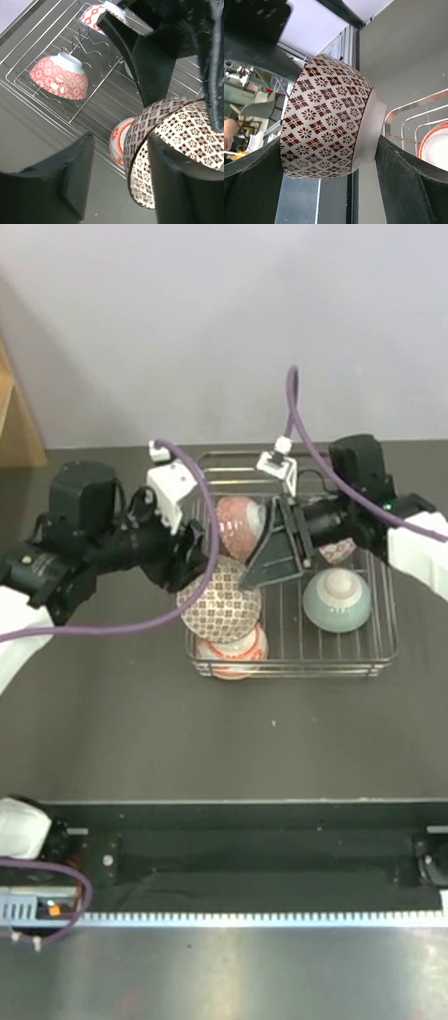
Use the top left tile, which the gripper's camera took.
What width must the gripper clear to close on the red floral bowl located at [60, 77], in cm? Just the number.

10.1

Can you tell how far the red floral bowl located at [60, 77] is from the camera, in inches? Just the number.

12.5

